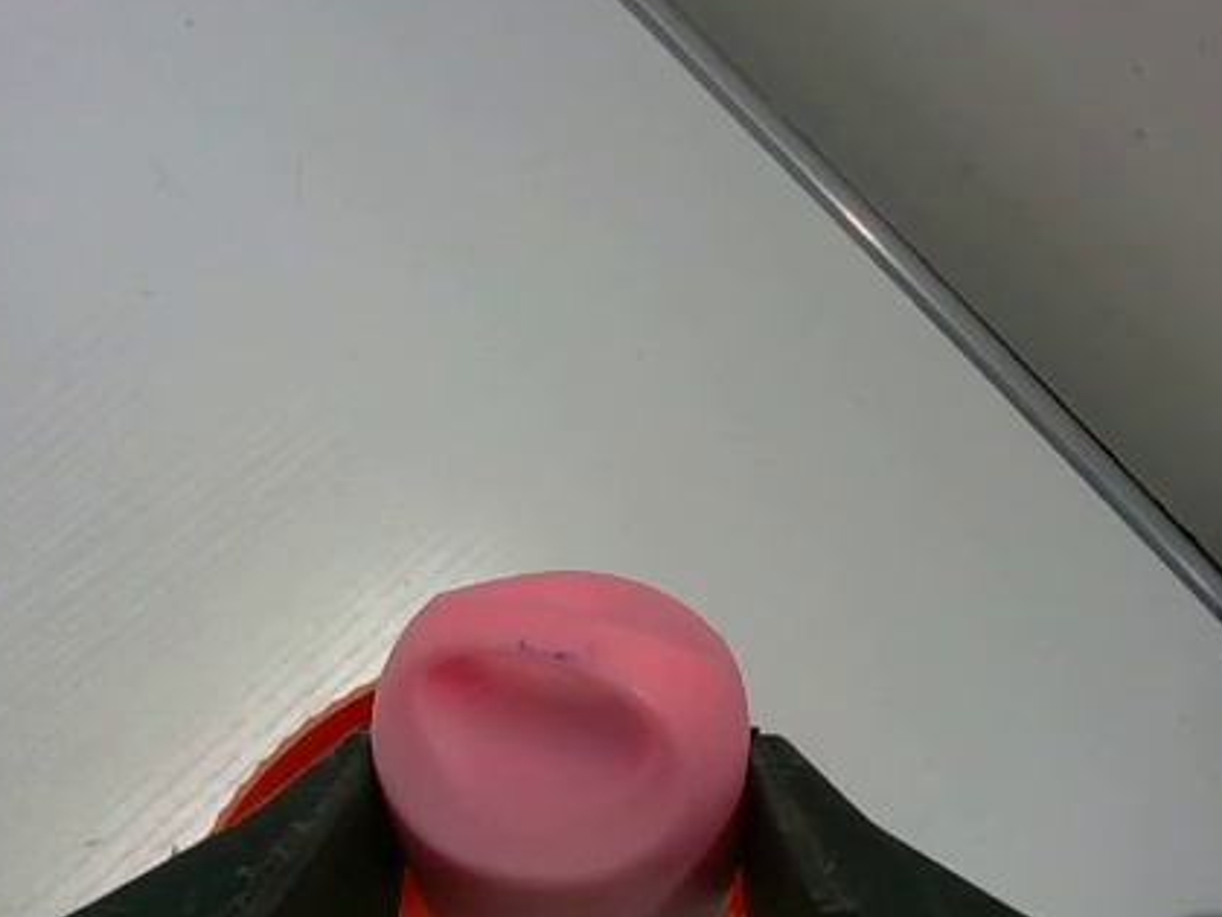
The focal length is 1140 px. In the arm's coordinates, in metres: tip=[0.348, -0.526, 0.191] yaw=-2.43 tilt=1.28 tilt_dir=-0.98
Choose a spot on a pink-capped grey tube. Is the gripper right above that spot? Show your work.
Pink-capped grey tube: at (557, 749)
Spot straight below the gripper: (573, 760)
Gap right in the image ~ -0.009 m
Gap up in the image ~ -0.004 m
Image right, in the arm's axes = (cos(yaw), sin(yaw)) = (cos(-2.43), sin(-2.43)) = (-0.757, -0.653)
Image up, in the arm's axes = (-sin(yaw), cos(yaw)) = (0.653, -0.757)
Move = gap right * image right + gap up * image up = -0.009 * (-0.757, -0.653) + (-0.004) * (0.653, -0.757) = (0.004, 0.009) m
Target = tip + move = (0.348, -0.526) + (0.004, 0.009) = (0.352, -0.517) m
Distance to move = sqrt(0.004**2 + 0.009**2) = 0.010 m
Lined up (within 0.02 m)? 0.010 < 0.02, so yes
